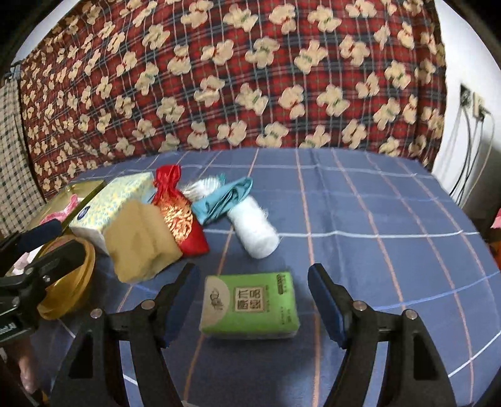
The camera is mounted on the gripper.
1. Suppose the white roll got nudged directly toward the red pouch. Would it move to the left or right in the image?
Left.
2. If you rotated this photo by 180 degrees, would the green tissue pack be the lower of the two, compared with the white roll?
No.
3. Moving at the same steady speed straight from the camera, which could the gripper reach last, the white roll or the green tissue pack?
The white roll.
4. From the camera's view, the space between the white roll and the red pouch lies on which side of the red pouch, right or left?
Right.
